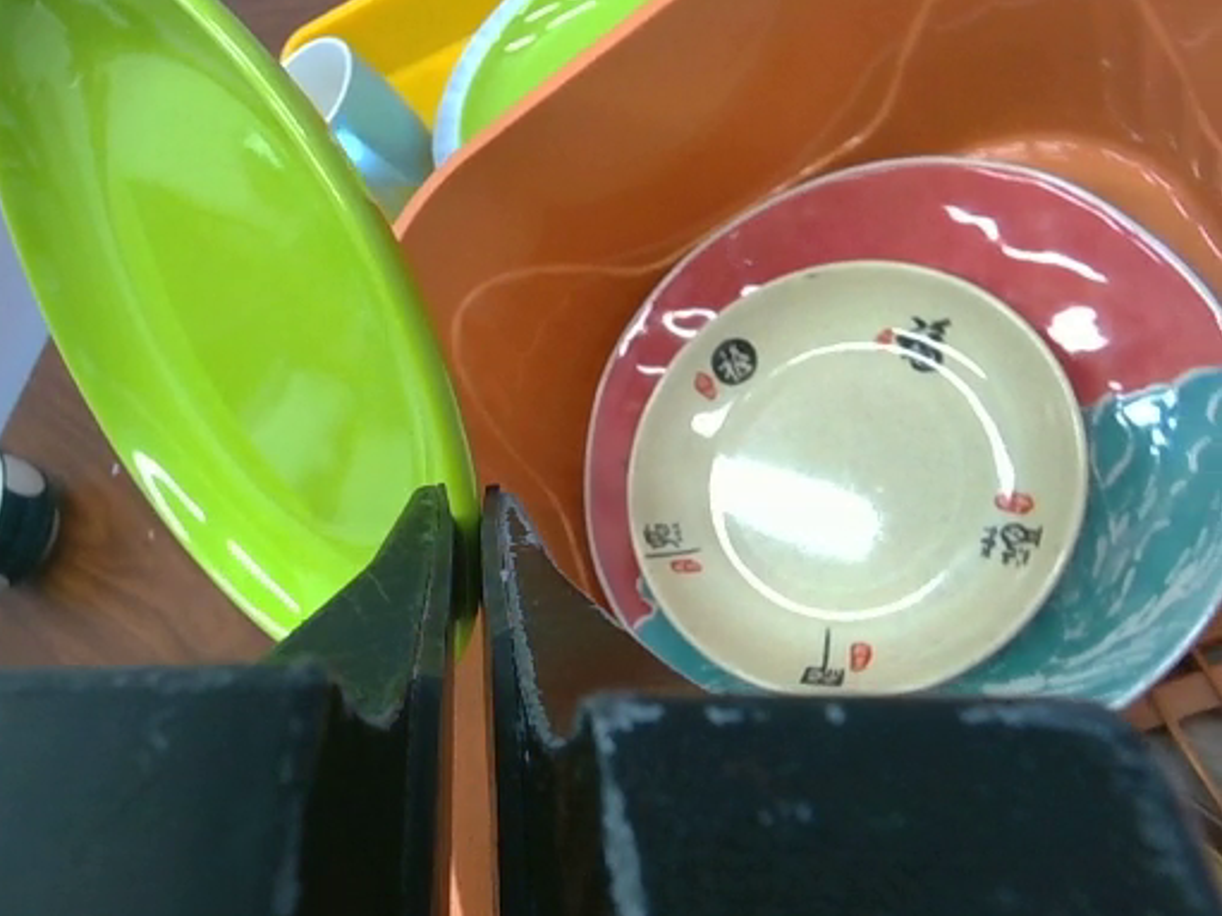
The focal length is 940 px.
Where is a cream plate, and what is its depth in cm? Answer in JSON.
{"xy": [857, 484], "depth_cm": 31.9}
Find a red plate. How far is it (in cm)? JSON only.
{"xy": [1127, 319], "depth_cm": 28.6}
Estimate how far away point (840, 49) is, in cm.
31.9
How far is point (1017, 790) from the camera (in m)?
0.031
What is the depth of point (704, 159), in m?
0.350
